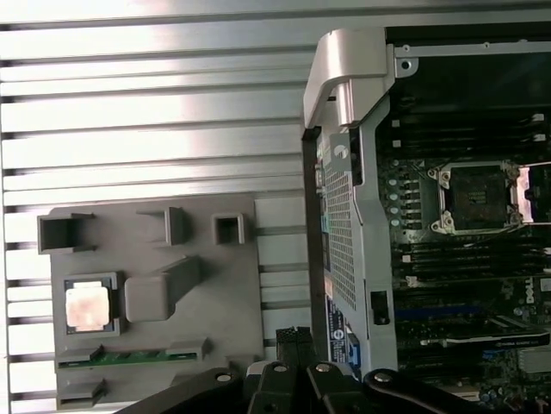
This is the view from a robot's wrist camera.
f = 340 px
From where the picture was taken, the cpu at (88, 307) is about 34 centimetres away.
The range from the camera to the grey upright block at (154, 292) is 22 centimetres.
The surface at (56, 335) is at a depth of 36 centimetres.
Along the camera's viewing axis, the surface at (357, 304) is 22 centimetres out.
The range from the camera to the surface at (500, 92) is 31 centimetres.
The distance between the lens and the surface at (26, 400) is 36 centimetres.
